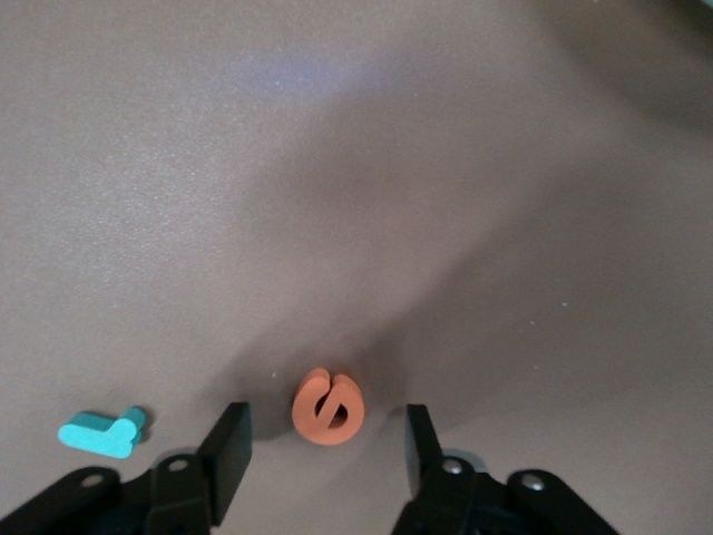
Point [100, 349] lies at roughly 0.152 m from the camera.
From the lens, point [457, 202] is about 0.144 m away.
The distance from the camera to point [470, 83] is 0.135 m.
